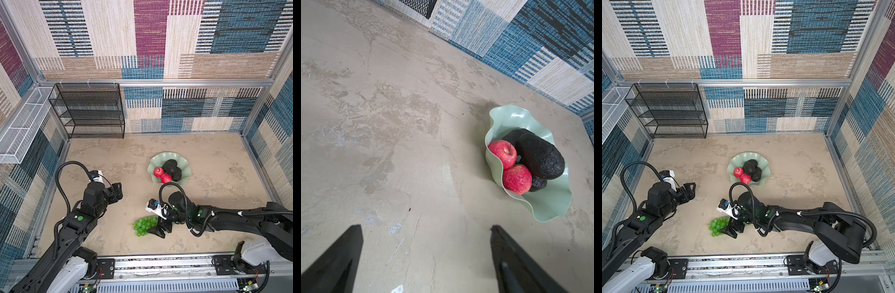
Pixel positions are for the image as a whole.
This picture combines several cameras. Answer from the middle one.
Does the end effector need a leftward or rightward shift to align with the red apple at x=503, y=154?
right
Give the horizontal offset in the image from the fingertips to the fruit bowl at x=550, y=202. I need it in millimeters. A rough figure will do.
251 to the right
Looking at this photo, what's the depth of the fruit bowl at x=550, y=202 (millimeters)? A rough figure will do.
329
